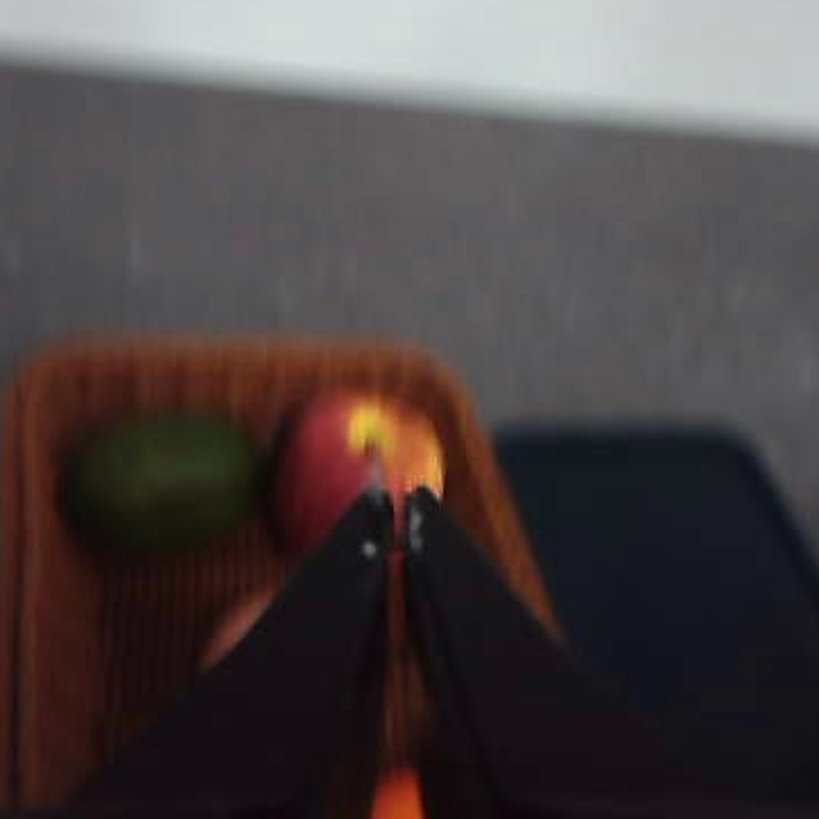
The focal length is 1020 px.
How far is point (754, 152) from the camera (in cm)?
92.9
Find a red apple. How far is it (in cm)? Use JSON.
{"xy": [358, 440], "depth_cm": 43.3}
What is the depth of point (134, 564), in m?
0.433
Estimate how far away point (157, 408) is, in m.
0.450
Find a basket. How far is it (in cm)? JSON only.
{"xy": [96, 636], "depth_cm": 40.9}
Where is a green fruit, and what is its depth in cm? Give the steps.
Position in the image: (161, 485)
Opposite edges: (62, 485), (256, 485)
Size in the image = 256 - 62 = 194 px
Physical size ≈ 7.7 cm
Depth = focal length · physical size / size in the image = 1020 · 7.7 / 194 = 40.5 cm
